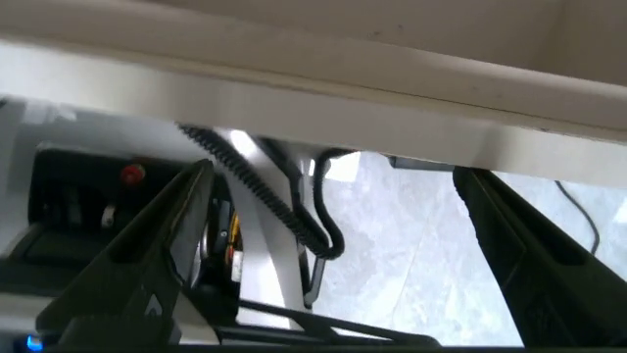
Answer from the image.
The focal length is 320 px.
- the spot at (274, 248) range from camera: 0.503 metres
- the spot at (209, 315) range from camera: 0.292 metres
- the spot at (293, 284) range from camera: 0.530 metres
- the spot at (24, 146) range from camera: 0.439 metres
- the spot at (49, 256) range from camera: 0.352 metres
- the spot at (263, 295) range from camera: 0.502 metres
